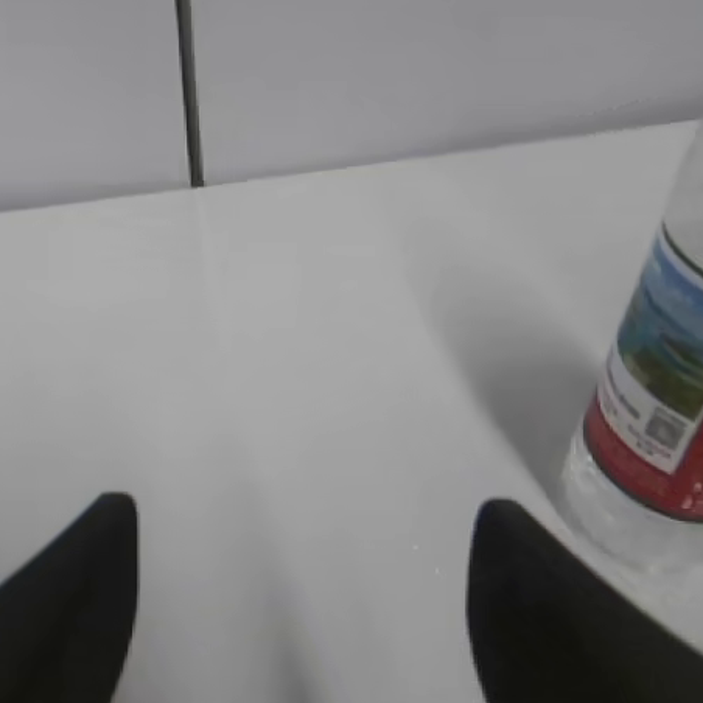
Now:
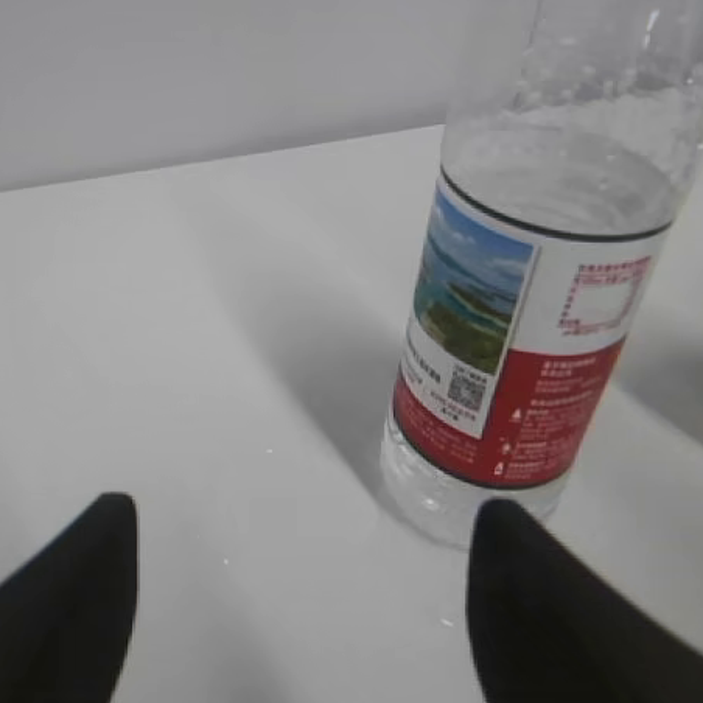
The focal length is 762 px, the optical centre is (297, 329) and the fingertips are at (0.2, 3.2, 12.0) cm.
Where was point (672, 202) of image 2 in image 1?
out of view
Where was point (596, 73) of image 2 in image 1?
out of view
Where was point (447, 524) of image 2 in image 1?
[624, 542]
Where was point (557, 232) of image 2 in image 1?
out of view
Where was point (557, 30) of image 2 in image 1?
out of view
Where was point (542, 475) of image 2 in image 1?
out of view
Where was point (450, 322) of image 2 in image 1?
[655, 368]
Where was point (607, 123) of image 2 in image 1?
out of view
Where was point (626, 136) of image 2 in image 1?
out of view
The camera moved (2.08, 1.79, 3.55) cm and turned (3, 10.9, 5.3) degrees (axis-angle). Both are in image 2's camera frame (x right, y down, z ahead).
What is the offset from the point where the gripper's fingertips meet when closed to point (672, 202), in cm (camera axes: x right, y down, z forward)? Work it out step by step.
Match in image 1: out of view, so can't triangulate
Depth ≈ 18.2 cm
Right of the camera = (x − centre x) × depth ÷ focal length = (672 − 297) × 18.2 ÷ 762 = 9.0 cm
Down from the camera = (y − centre y) × depth ÷ focal length = (202 − 329) × 18.2 ÷ 762 = -3.0 cm
Offset = (right, down, depth) − fingertips = (9.0, -3.0, 18.2) − (0.2, 3.2, 12.0) = (8.8, -6.2, 6.2) cm
Between the fingers? no
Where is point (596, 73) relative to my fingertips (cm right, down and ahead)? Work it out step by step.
Match in image 1: out of view, so can't triangulate
Depth ≈ 17.0 cm
Right of the camera = (x − centre x) × depth ÷ focal length = (596 − 297) × 17.0 ÷ 762 = 6.7 cm
Down from the camera = (y − centre y) × depth ÷ focal length = (73 − 329) × 17.0 ÷ 762 = -5.7 cm
Offset = (right, down, depth) − fingertips = (6.7, -5.7, 17.0) − (0.2, 3.2, 12.0) = (6.5, -8.9, 5.0) cm
Between the fingers? no
